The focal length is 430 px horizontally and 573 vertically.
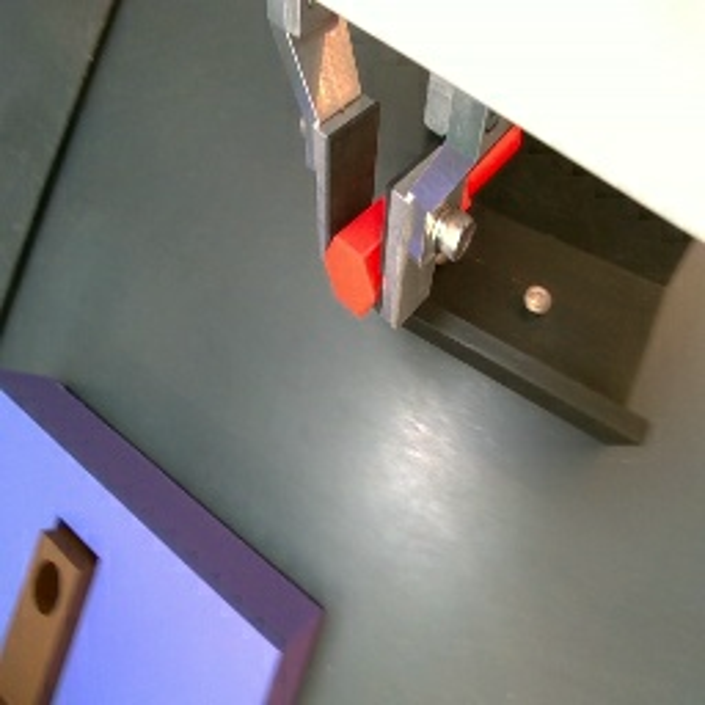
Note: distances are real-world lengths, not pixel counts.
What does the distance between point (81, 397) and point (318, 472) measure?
182mm

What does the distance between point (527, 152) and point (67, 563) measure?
257 mm

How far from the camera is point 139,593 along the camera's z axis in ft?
0.658

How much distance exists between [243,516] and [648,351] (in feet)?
0.704

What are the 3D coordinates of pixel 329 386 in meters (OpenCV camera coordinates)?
(-0.008, 0.013, 0.240)

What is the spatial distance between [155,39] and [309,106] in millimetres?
257

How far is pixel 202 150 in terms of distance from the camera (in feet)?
0.945

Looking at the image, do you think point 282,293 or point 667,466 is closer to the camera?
point 667,466

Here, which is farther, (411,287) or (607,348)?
(607,348)

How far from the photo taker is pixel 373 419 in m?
0.230

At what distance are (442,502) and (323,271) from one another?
0.115 meters

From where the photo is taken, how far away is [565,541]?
0.638 feet

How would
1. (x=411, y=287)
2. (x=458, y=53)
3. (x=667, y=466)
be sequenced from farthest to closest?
(x=667, y=466), (x=411, y=287), (x=458, y=53)

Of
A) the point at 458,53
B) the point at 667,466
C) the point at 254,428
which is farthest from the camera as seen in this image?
the point at 254,428

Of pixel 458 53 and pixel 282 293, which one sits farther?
pixel 282 293

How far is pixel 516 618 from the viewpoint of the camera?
0.647 ft

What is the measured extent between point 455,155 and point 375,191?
13.4 centimetres

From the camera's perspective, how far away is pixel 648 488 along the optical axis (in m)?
0.186

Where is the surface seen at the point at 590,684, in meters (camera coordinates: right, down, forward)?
(0.107, 0.107, 0.185)

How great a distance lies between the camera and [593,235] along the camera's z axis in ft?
0.635

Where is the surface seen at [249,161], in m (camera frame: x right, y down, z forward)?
(-0.061, -0.093, 0.275)

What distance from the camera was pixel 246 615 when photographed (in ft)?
0.608

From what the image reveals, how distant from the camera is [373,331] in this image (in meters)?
0.235
